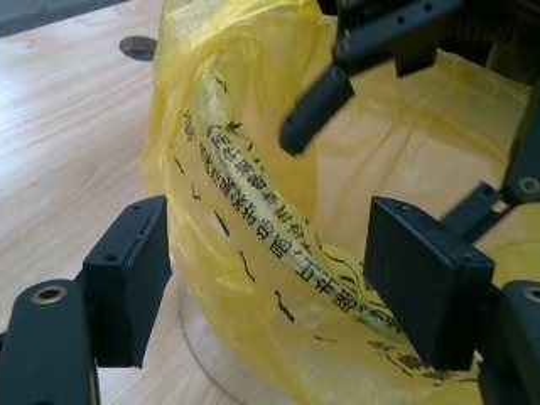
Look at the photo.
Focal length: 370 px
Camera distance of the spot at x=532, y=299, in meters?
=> The depth is 0.066 m.
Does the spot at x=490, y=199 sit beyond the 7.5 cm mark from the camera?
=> yep
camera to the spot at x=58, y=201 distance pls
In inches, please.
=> About 9.8 in from the camera.
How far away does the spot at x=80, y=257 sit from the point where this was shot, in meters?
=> Estimated at 0.230 m.
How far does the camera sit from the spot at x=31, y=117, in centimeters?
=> Maybe 28.7 cm.
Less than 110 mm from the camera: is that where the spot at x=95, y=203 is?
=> nope
